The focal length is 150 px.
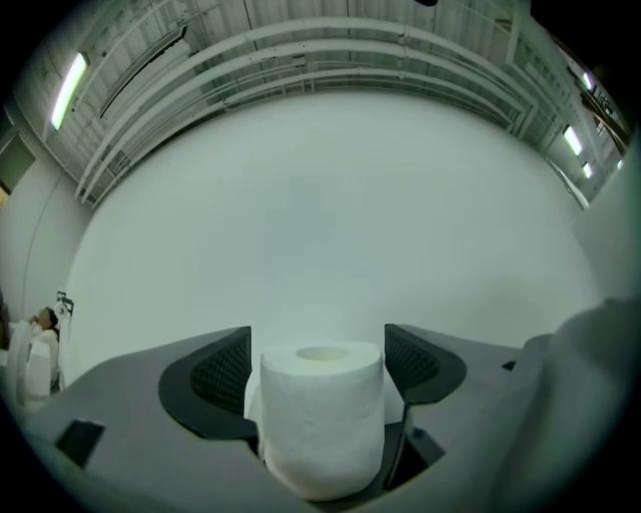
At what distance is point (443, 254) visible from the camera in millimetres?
204

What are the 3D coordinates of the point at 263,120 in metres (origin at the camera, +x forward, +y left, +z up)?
(0.501, 0.247, 0.574)

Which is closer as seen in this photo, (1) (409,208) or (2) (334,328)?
(2) (334,328)

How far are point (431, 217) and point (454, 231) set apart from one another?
0.05 metres

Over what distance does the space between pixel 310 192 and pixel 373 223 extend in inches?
5.21

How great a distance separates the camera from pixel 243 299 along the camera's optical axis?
203 millimetres

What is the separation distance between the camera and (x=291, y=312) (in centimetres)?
19.1

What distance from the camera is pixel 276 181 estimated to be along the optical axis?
0.31 m

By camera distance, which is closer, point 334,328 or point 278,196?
point 334,328

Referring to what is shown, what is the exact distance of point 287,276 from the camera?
0.21 m

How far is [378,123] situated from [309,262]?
52.9 centimetres

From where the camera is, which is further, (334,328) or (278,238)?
(278,238)

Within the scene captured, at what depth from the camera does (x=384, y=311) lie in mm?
181

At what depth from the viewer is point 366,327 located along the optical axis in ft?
0.57

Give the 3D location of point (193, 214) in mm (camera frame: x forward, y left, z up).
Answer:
(297, 309, 96)

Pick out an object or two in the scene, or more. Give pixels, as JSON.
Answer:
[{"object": "toilet paper roll", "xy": [323, 421]}]

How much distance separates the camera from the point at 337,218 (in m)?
0.25

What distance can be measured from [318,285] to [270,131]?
56.8 centimetres
